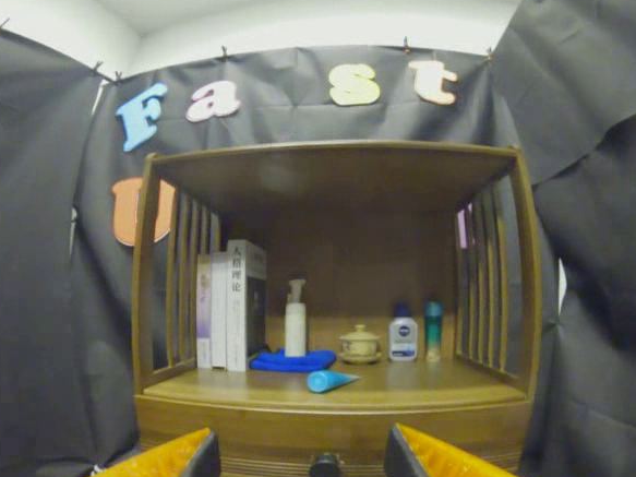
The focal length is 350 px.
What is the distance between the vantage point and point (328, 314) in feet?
2.244

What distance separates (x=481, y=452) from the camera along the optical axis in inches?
11.09

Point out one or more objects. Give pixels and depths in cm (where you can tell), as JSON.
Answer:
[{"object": "pump bottle", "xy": [296, 319]}, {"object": "cabinet", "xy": [334, 378]}, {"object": "table", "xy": [386, 385]}, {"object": "folded blue cloth", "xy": [291, 361]}, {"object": "knob", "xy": [325, 467], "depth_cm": 27.3}]

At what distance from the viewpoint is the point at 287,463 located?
29.4cm

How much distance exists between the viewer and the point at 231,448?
0.303m

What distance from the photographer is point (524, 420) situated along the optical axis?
0.288 m
